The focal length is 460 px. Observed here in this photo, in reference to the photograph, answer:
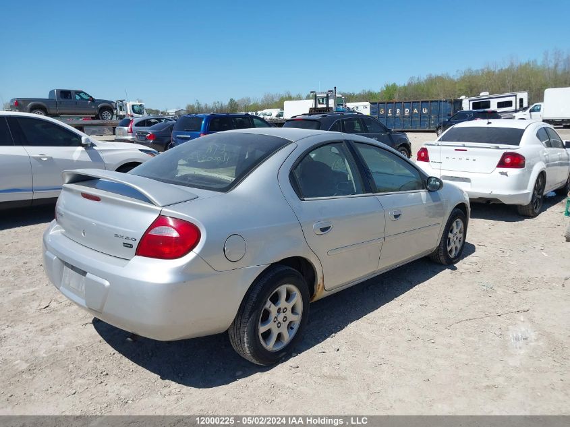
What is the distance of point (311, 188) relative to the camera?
3.49 metres

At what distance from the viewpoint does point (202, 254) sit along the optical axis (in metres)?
2.65

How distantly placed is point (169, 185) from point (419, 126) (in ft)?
109

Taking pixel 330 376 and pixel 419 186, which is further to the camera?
pixel 419 186

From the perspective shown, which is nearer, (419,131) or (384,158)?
(384,158)

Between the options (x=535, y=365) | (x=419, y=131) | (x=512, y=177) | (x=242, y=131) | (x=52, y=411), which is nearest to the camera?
(x=52, y=411)

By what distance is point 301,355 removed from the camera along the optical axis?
3.37m

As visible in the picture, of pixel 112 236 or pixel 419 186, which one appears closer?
pixel 112 236

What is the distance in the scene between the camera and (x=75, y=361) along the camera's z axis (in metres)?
3.24

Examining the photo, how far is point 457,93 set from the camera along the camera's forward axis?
239ft

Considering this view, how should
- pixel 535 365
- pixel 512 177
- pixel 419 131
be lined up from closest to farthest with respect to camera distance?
pixel 535 365 < pixel 512 177 < pixel 419 131

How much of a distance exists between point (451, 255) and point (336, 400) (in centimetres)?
303

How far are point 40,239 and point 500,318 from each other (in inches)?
227

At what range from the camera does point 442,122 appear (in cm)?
3023

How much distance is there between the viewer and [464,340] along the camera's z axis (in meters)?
3.62

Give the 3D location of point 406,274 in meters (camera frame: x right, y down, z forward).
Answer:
(1.35, 0.68, 5.07)

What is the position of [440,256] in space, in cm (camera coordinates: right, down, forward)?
(177, 49, 518)

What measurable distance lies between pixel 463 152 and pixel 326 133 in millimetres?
4511

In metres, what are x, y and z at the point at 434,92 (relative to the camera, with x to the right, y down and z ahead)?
(24.80, -20.09, 75.88)

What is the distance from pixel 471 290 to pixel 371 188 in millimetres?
1645

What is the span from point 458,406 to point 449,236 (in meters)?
2.72

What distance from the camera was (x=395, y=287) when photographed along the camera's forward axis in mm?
4703

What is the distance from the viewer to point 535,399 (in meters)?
2.88
